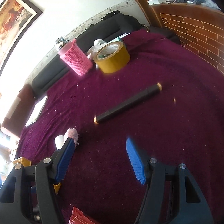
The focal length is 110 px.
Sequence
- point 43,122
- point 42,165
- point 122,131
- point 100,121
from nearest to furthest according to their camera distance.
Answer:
point 42,165
point 122,131
point 100,121
point 43,122

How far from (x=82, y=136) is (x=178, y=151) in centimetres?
18.7

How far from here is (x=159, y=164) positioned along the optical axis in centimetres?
7.1

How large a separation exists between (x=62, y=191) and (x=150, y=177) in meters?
0.202

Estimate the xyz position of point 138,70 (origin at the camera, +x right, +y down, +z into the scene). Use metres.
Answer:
(0.067, -0.103, 0.246)

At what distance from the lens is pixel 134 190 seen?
0.112 metres

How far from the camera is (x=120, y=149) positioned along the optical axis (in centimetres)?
16.1

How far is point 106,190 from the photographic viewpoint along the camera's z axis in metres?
0.129

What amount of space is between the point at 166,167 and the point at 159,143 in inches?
2.58

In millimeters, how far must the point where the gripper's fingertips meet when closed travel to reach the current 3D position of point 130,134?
58

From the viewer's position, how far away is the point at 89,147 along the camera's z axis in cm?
19.3

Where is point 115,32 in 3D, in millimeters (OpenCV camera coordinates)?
(72, -994, 1050)

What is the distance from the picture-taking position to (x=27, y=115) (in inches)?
49.12

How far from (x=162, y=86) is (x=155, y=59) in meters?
0.097

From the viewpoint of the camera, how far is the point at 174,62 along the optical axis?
0.627ft

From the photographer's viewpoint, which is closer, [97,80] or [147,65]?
[147,65]

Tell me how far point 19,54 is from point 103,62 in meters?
1.807

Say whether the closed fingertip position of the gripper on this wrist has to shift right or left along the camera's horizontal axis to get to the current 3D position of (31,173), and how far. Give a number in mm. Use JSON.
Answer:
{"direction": "left", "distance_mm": 46}

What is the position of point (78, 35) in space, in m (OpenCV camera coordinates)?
(-0.431, -1.093, 1.158)

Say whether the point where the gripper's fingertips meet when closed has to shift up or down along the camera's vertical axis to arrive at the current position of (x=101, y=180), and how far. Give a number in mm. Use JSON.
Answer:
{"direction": "down", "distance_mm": 71}

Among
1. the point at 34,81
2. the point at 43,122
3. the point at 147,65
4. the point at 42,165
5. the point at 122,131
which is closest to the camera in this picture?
the point at 42,165

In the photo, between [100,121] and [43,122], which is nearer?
[100,121]

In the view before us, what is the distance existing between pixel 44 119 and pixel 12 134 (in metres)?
1.152

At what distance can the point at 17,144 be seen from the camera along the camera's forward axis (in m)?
1.126

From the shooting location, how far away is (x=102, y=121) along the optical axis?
0.210m

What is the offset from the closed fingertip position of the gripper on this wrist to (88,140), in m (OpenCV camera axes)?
(-0.034, 0.019, 0.077)
